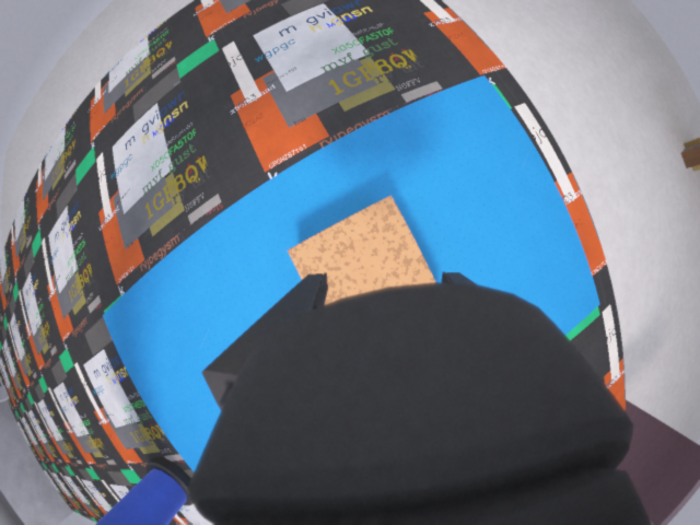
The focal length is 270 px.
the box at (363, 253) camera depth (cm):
19.5
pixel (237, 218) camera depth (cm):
23.8
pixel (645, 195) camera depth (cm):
98.2
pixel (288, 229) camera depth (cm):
23.4
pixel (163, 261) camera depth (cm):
24.7
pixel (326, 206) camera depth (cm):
23.1
